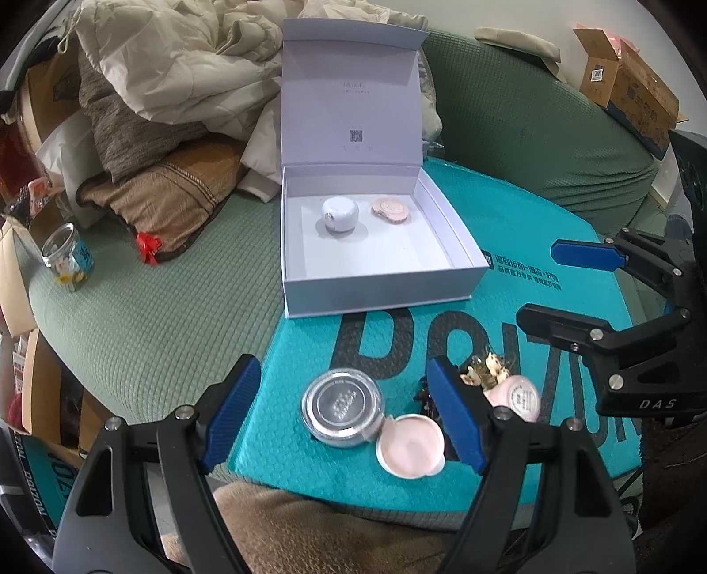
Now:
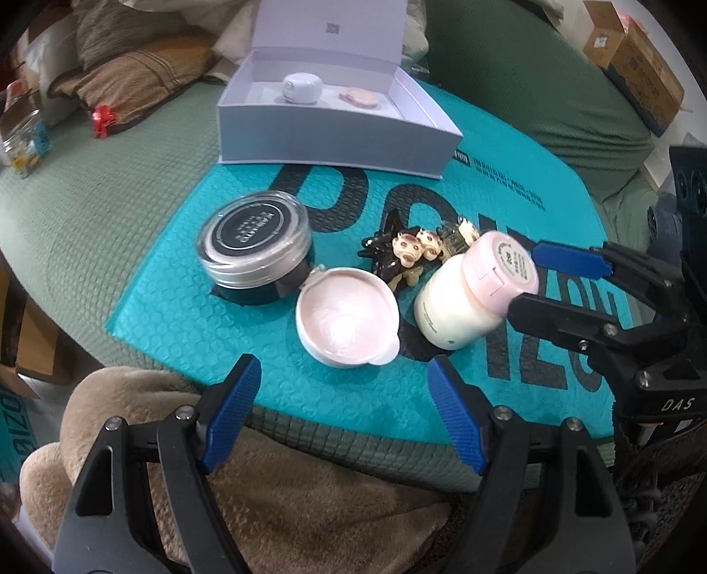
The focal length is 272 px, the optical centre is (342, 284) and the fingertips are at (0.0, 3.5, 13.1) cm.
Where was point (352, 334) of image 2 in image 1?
[414, 458]
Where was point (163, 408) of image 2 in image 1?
[293, 516]
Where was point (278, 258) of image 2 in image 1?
[367, 428]
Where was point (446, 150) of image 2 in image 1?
[475, 279]
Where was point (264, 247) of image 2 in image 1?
[357, 423]
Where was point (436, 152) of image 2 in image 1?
[466, 282]
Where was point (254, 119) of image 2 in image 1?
[316, 288]
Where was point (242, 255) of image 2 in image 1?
[342, 429]
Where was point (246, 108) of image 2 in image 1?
[309, 281]
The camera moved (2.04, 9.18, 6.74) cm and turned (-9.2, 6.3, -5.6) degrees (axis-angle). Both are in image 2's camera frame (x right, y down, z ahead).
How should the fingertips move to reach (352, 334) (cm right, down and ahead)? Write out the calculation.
Same point in image 1: (414, 458)
Lens distortion: too large to triangulate
Estimated depth ≈ 14.8 cm
Right of the camera = (x - centre x) · depth / focal length = (352 - 342) · 14.8 / 272 = 0.5 cm
Down from the camera = (y - centre y) · depth / focal length = (334 - 284) · 14.8 / 272 = 2.7 cm
From the fingertips = (right, down, depth) - fingertips = (0.5, 2.7, 14.8) - (0.0, 3.5, 13.1) = (0.5, -0.8, 1.7) cm
If I closed now, would that point be between the fingertips? no
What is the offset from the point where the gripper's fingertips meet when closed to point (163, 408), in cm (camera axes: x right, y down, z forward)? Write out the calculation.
Same point in image 1: (293, 516)
Lens distortion: too large to triangulate
Estimated depth ≈ 11.1 cm
Right of the camera ≈ -9.6 cm
Down from the camera ≈ 6.7 cm
From the fingertips = (right, down, depth) - fingertips = (-9.6, 6.7, 11.1) - (0.0, 3.5, 13.1) = (-9.6, 3.2, -2.0) cm
If I closed now, would that point be between the fingertips? no
